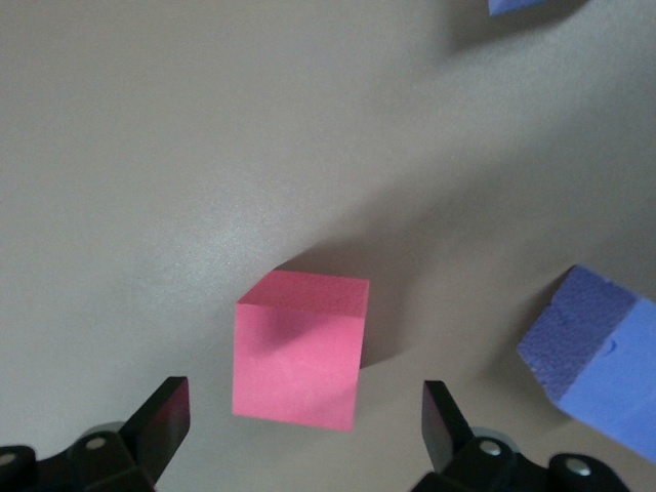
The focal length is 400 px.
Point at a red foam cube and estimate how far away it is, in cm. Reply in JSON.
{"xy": [299, 322], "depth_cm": 18.2}
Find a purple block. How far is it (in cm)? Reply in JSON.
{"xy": [588, 349], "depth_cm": 17.5}
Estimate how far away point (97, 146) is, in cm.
23.9
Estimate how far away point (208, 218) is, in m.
0.239
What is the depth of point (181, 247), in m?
0.246
